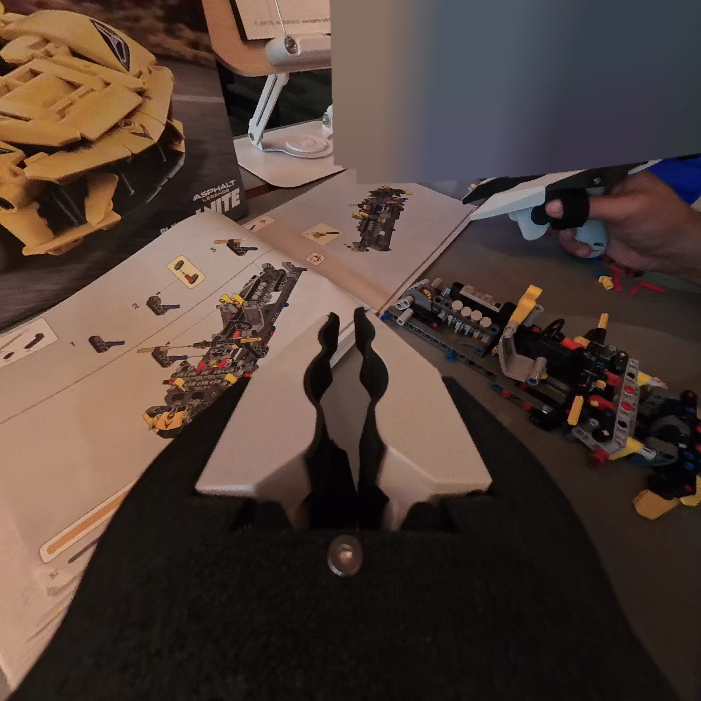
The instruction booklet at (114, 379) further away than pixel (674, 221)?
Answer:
nope
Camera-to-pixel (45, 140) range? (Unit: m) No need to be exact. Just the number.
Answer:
0.19
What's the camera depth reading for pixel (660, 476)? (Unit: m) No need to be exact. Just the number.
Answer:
0.19
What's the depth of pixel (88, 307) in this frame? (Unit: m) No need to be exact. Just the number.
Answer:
0.24
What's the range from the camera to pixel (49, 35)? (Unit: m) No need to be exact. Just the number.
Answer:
0.17
